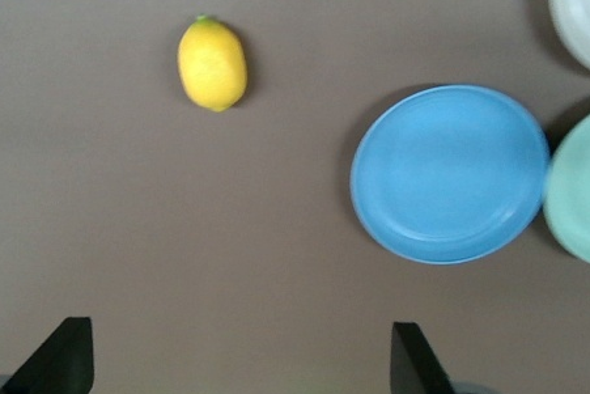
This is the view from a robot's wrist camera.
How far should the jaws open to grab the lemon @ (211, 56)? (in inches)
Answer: 2.5 inches
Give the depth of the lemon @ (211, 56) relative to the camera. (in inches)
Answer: 18.3 inches
